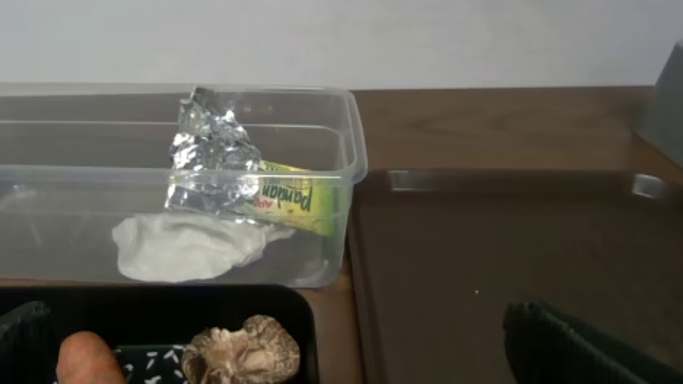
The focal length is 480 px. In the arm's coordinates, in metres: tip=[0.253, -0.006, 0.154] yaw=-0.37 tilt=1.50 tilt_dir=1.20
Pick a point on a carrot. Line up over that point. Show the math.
Carrot: at (91, 375)
Where the gripper would land: below the picture
Gap right in the picture ≈ -0.094 m
Gap up in the picture ≈ 0.084 m
Picture right, in the arm's axes = (cos(yaw), sin(yaw)) = (cos(-0.37), sin(-0.37)) = (0.932, -0.362)
Picture up, in the arm's axes = (-sin(yaw), cos(yaw)) = (0.362, 0.932)
Move = gap right × picture right + gap up × picture up = -0.094 × (0.932, -0.362) + 0.084 × (0.362, 0.932) = (-0.057, 0.112) m
New position = tip + move = (0.253, -0.006) + (-0.057, 0.112) = (0.196, 0.106) m
Length of the move = √((-0.057)² + 0.112²) = 0.126 m
Lined up before moving (within 0.02 m)? 0.126 ≥ 0.02, so no
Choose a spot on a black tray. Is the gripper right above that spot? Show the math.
Black tray: at (149, 317)
Where the gripper would land: below the picture
Gap right in the picture ≈ -0.076 m
Gap up in the picture ≈ 0.127 m
Picture right, in the arm's axes = (cos(yaw), sin(yaw)) = (cos(-0.37), sin(-0.37)) = (0.932, -0.362)
Picture up, in the arm's axes = (-sin(yaw), cos(yaw)) = (0.362, 0.932)
Move = gap right × picture right + gap up × picture up = -0.076 × (0.932, -0.362) + 0.127 × (0.362, 0.932) = (-0.025, 0.146) m
New position = tip + move = (0.253, -0.006) + (-0.025, 0.146) = (0.228, 0.140) m
Length of the move = √((-0.025)² + 0.146²) = 0.148 m
Lined up (within 0.02 m)? 0.148 ≥ 0.02, so no
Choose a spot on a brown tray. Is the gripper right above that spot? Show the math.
Brown tray: at (609, 244)
Where the gripper would land: below the picture
Gap right in the picture ≈ 0.253 m
Gap up in the picture ≈ 0.212 m
Picture right, in the arm's axes = (cos(yaw), sin(yaw)) = (cos(-0.37), sin(-0.37)) = (0.932, -0.362)
Picture up, in the arm's axes = (-sin(yaw), cos(yaw)) = (0.362, 0.932)
Move = gap right × picture right + gap up × picture up = 0.253 × (0.932, -0.362) + 0.212 × (0.362, 0.932) = (0.313, 0.106) m
New position = tip + move = (0.253, -0.006) + (0.313, 0.106) = (0.566, 0.100) m
Length of the move = √(0.313² + 0.106²) = 0.330 m
Lined up (within 0.02 m)? 0.330 ≥ 0.02, so no
